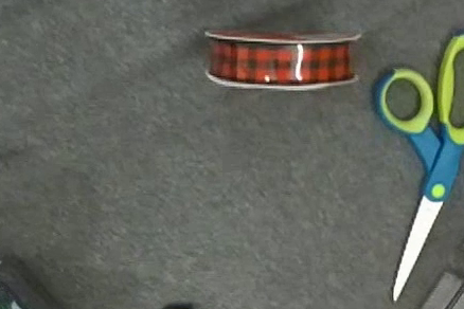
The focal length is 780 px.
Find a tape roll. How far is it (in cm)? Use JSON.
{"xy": [256, 59], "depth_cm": 45.2}
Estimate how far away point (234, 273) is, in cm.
59.1
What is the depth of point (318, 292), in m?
0.607
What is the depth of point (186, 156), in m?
0.557
